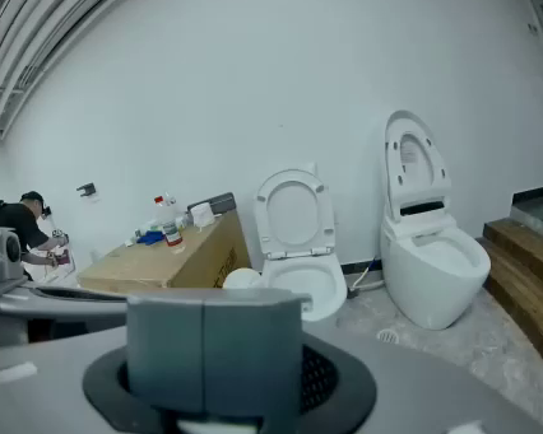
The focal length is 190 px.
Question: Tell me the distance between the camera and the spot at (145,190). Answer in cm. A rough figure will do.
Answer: 122 cm

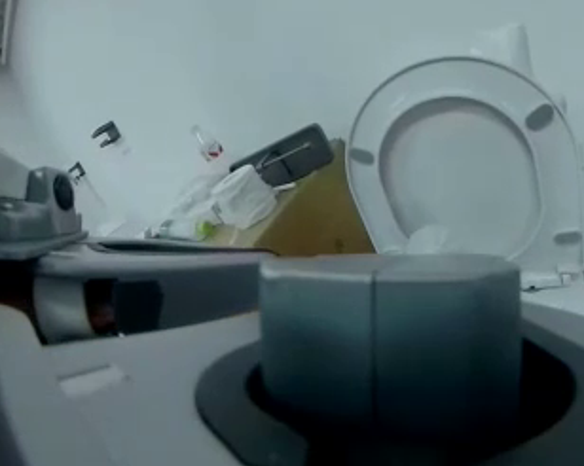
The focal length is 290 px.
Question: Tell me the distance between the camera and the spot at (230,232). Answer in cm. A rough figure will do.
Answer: 66 cm

